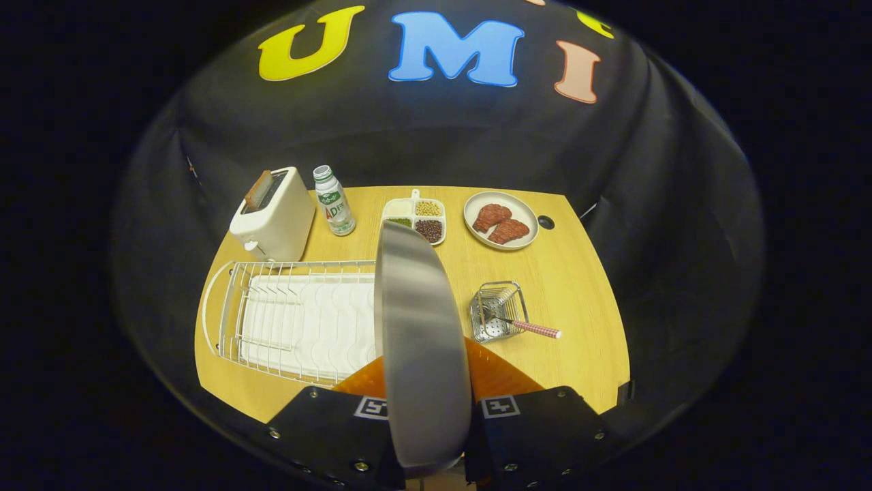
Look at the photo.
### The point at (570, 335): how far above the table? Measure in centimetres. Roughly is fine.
Its height is 0 cm.

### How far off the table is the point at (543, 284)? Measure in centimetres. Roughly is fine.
Its height is 0 cm.

